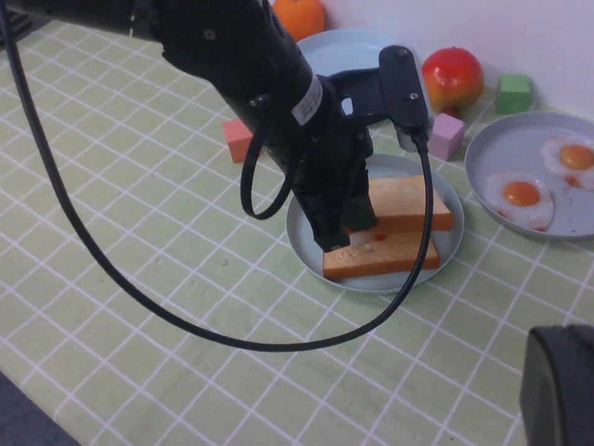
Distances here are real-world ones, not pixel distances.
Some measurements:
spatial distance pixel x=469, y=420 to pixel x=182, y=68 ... 35.3 centimeters.
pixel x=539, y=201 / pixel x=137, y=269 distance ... 43.0 centimeters.
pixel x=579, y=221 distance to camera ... 56.5 centimeters.
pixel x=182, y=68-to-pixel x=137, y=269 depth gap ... 26.5 centimeters.
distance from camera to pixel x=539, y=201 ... 58.4 centimeters.
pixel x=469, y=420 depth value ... 45.8 centimeters.
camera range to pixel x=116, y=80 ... 80.5 centimeters.
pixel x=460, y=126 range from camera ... 62.8 centimeters.
